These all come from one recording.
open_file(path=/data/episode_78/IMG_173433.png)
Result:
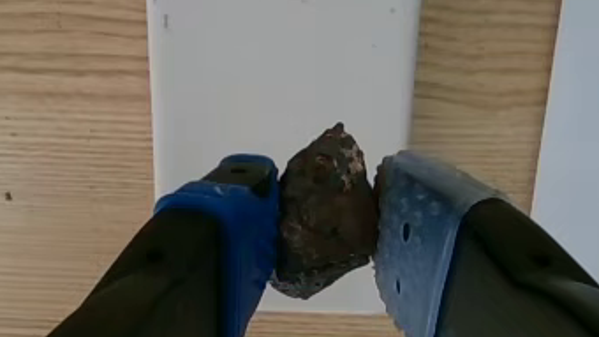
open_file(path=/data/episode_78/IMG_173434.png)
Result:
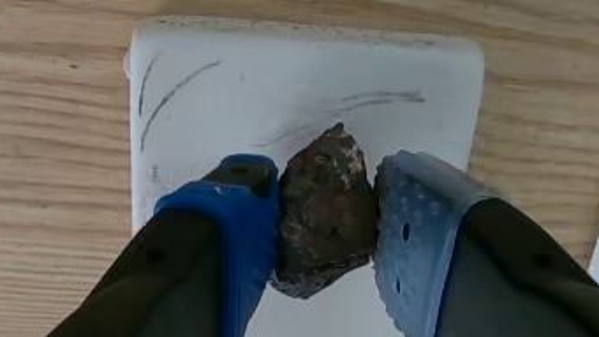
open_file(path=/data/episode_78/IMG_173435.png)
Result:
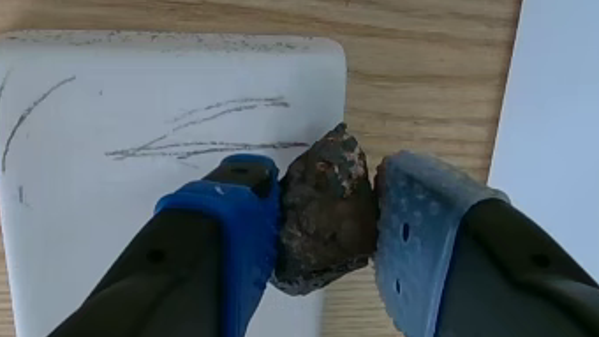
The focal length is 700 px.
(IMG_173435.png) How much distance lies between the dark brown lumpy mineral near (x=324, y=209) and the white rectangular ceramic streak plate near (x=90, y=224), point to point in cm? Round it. 4
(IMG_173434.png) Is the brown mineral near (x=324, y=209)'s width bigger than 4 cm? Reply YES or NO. NO
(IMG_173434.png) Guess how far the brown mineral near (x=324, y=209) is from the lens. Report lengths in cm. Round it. 13
